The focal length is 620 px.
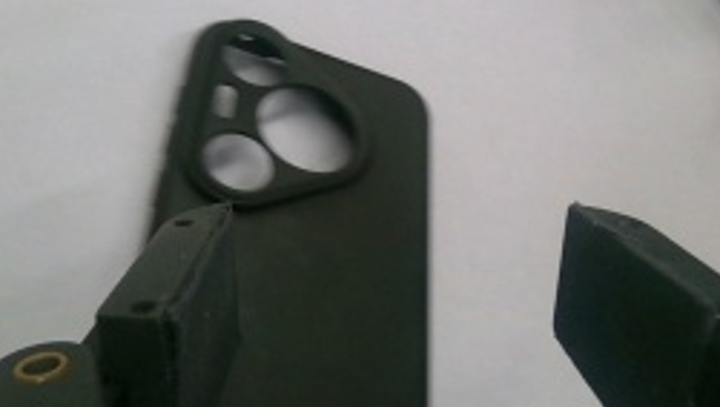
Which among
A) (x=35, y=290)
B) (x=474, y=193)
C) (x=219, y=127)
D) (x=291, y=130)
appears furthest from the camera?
(x=474, y=193)

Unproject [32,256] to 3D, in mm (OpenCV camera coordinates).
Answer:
(-77, 12, 142)

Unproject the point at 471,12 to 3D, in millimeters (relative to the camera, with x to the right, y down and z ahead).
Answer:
(45, -77, 259)

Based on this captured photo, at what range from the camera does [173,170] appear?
0.16 metres

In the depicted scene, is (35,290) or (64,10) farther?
(64,10)

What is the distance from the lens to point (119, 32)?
18.2cm

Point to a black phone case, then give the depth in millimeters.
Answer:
(331,331), 158 millimeters

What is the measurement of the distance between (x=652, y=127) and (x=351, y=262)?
0.573 ft

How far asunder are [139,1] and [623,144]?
0.19 metres

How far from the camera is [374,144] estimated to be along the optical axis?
19.2cm

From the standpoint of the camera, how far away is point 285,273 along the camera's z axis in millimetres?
158

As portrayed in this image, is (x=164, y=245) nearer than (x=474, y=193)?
Yes

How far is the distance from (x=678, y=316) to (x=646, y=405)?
14 millimetres

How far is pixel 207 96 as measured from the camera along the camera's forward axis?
170 mm

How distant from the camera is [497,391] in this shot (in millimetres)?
181

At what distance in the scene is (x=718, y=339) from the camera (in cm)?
7.2

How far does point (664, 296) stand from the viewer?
3.15 inches
